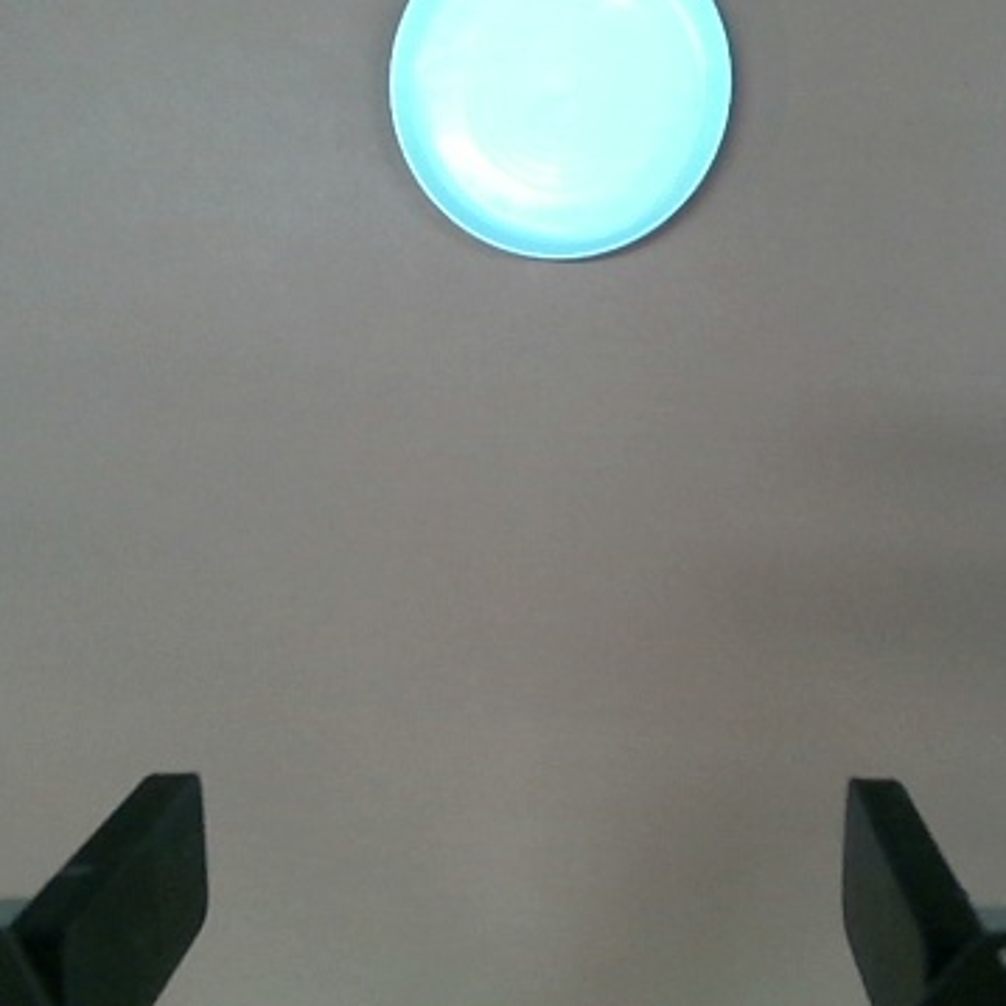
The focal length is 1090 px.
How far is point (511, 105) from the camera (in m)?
0.596
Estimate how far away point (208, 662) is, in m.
0.661
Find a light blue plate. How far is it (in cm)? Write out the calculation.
Pixel: (561, 60)
Edges: (390, 82), (729, 82)
Apparent span = 729 - 390 = 339 px
Real span ≈ 18.4 cm
Depth = focal length × real span / apparent span = 1090 × 18.4 / 339 = 59.2 cm
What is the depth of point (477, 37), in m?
0.592
